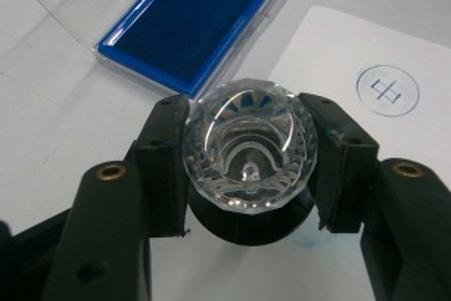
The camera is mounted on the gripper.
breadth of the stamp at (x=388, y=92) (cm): 4.0
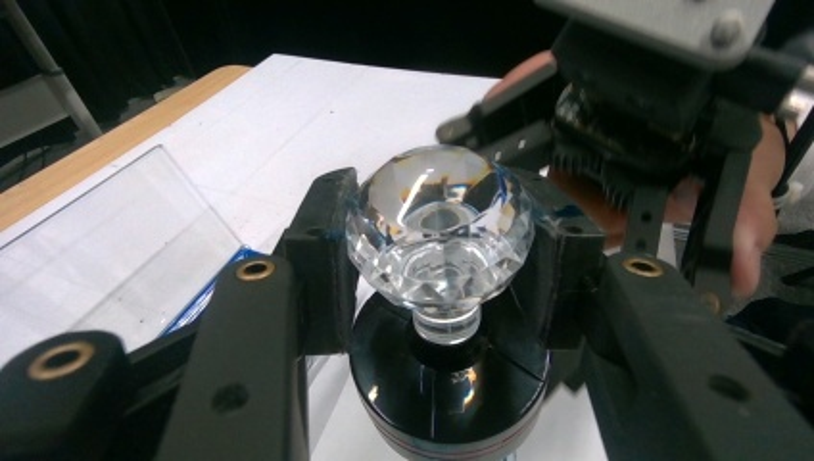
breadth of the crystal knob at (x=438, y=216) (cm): 3.8
